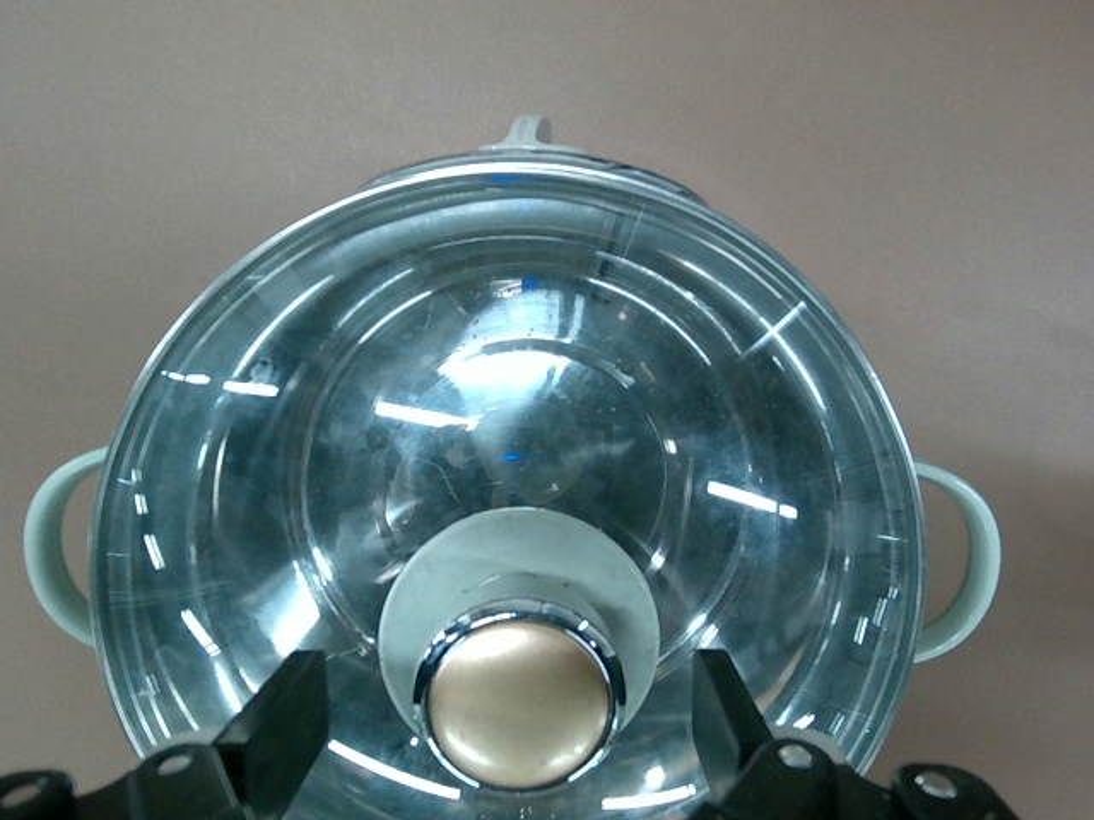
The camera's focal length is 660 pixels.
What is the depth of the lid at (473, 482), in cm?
18.9
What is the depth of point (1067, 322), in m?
0.320
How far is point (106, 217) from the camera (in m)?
0.305
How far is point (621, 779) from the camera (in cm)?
19.3
